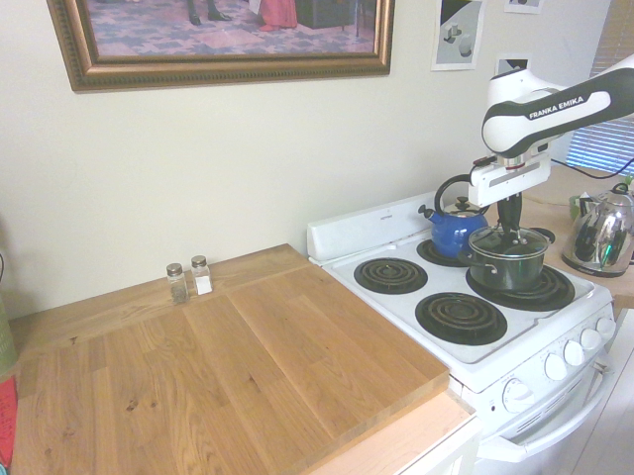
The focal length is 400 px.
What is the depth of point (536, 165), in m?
0.850
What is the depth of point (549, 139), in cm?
68.7
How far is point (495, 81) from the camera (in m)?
0.750
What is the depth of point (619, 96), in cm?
51.7
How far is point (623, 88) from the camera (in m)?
0.511
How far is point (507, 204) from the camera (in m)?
0.866
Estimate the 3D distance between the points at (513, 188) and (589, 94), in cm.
31.9
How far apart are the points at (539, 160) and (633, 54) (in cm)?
34.3
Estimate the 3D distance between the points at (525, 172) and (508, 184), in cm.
4.8
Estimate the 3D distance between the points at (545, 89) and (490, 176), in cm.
18.5
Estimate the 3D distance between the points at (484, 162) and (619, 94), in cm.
30.4
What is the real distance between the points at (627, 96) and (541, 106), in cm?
11.1
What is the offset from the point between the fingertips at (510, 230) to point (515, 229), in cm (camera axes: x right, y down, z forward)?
0.6, -0.2, -1.1
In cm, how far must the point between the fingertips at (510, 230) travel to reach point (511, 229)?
1.7
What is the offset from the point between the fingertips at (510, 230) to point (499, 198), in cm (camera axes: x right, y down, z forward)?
-5.7, -6.6, -6.8
